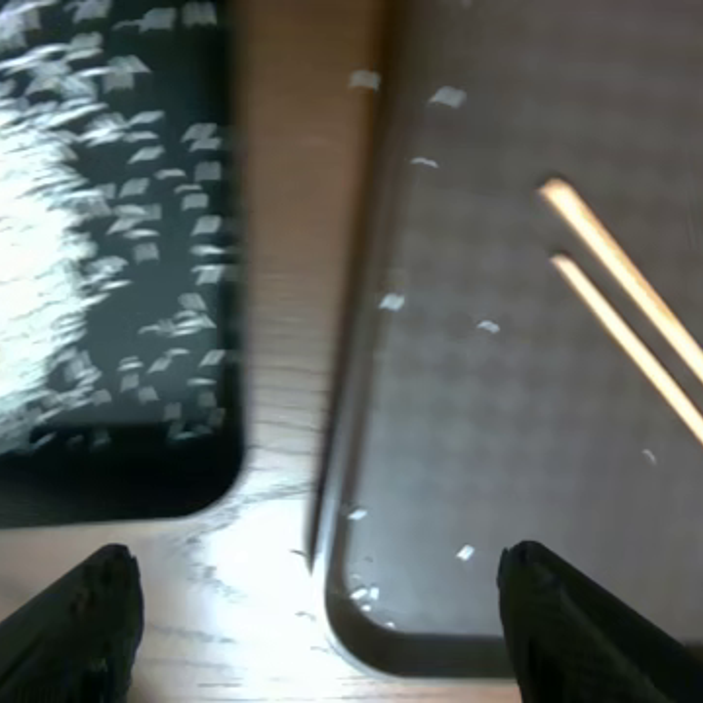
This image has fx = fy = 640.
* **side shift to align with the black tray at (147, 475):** left: 62 mm
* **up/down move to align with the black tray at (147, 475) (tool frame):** down: 72 mm
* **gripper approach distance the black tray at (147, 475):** 120 mm
